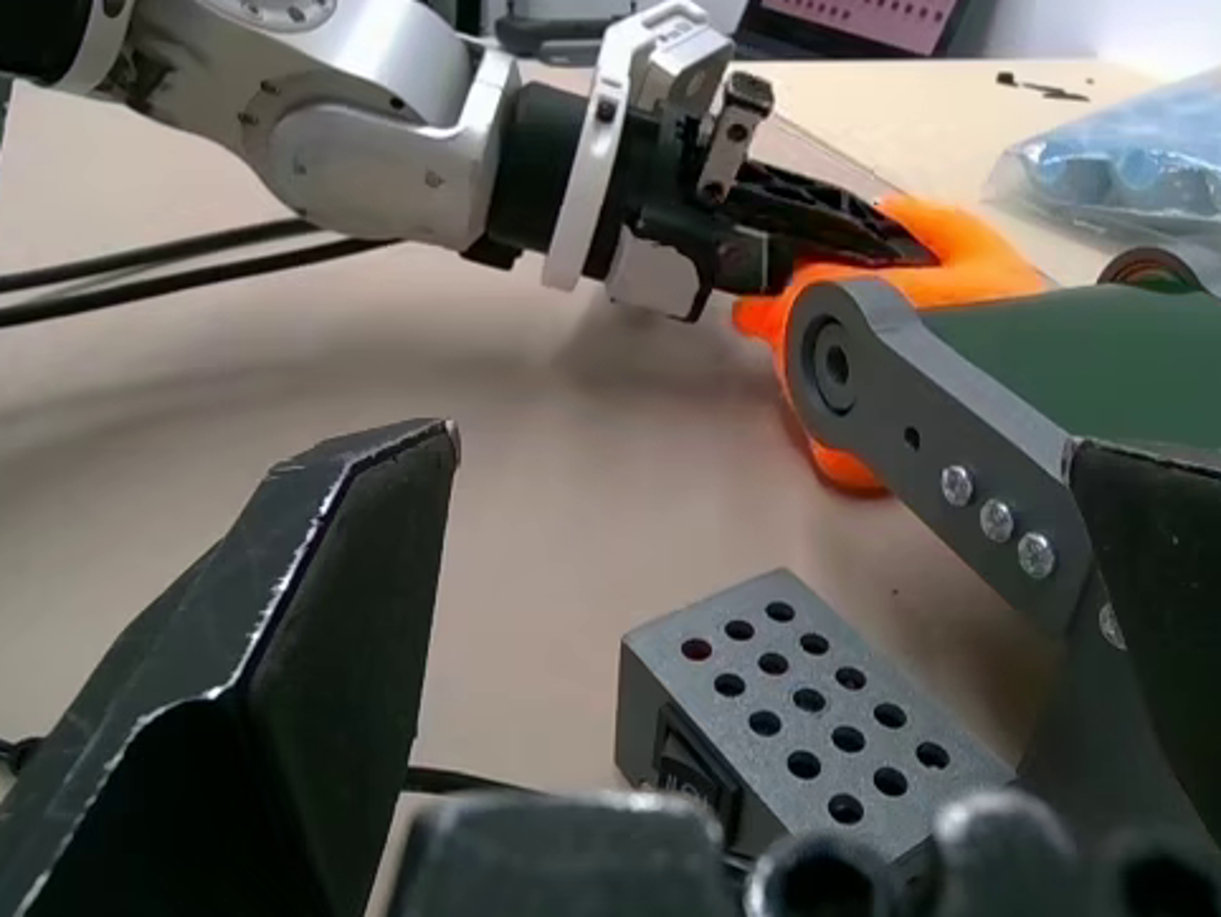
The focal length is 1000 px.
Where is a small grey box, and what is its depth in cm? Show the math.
Pixel: (758, 710)
Edge pixels: (652, 624), (907, 854)
Span in the image = √((907 - 652)² + (854 - 624)²) = 343 px
Real span ≈ 5.9 cm
Distance from the camera = focal length × real span / span in the image = 1000 × 5.9 / 343 = 17.2 cm
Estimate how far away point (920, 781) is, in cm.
15.7
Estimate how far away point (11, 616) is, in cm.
21.7
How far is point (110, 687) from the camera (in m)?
0.06
